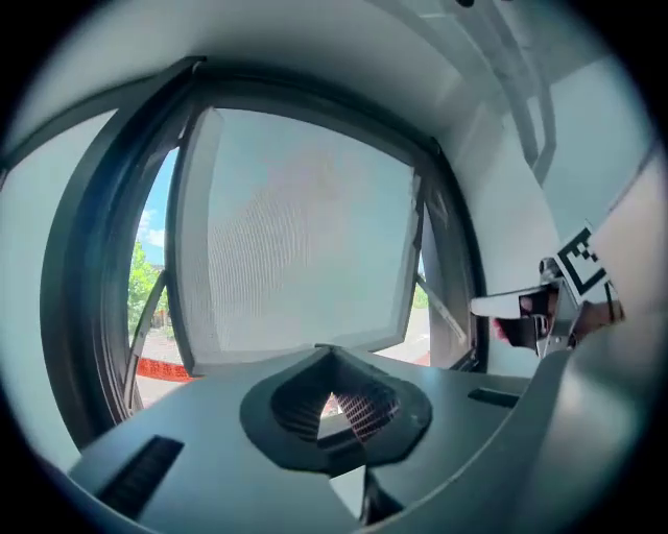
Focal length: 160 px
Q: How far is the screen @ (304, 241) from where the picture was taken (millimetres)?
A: 432 millimetres
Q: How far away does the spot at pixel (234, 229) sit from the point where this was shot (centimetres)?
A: 35.0 centimetres
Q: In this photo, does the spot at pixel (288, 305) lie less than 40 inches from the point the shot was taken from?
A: yep
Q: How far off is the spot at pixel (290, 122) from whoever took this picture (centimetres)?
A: 35.9 centimetres
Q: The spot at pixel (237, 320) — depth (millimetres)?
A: 379 millimetres
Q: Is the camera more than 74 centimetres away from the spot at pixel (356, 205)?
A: nope
